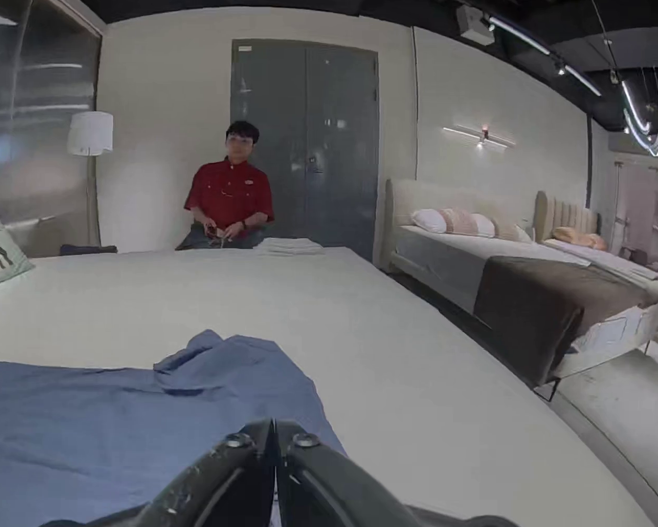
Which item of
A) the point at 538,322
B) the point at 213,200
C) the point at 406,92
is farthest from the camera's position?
the point at 406,92

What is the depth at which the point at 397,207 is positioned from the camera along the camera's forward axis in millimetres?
2838

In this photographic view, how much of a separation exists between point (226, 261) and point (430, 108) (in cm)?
291.7

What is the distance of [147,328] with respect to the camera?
1.576ft

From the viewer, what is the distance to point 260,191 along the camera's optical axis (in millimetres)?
1722

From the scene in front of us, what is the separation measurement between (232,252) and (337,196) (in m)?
1.921

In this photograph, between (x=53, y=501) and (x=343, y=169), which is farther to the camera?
(x=343, y=169)

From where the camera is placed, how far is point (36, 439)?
0.173 meters

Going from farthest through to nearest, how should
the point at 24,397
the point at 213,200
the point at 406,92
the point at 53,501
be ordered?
the point at 406,92
the point at 213,200
the point at 24,397
the point at 53,501

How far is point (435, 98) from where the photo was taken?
2881 mm

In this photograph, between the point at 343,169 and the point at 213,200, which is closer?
the point at 213,200

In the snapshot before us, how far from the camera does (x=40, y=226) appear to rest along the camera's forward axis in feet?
4.676

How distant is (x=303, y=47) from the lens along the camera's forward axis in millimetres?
2495

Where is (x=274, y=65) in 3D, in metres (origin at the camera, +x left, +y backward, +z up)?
(0.445, -2.479, 1.934)

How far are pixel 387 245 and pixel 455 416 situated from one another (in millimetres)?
2763

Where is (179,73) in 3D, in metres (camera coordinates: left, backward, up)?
(1.319, -2.257, 1.887)

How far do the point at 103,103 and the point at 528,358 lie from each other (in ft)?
12.611

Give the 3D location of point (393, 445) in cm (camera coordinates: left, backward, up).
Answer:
(-7.9, -28.7, -19.7)

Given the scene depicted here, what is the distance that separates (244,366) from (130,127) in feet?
9.635

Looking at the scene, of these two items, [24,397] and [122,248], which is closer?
[24,397]

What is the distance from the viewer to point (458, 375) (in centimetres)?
43.1

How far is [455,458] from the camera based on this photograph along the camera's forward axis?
26.9 cm

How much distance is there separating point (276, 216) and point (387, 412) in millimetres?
2633
